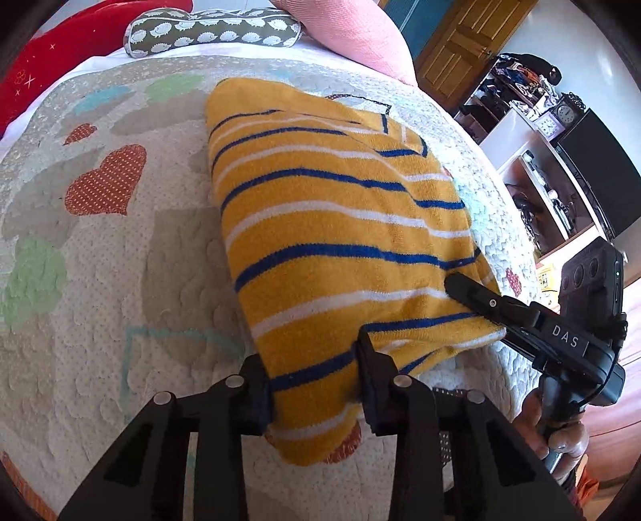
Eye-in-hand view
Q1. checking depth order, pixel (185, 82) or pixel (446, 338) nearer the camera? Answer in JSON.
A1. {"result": "pixel (446, 338)"}

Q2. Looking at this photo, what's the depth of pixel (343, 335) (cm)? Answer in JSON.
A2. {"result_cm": 9.9}

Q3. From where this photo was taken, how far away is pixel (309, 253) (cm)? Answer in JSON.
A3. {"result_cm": 10.4}

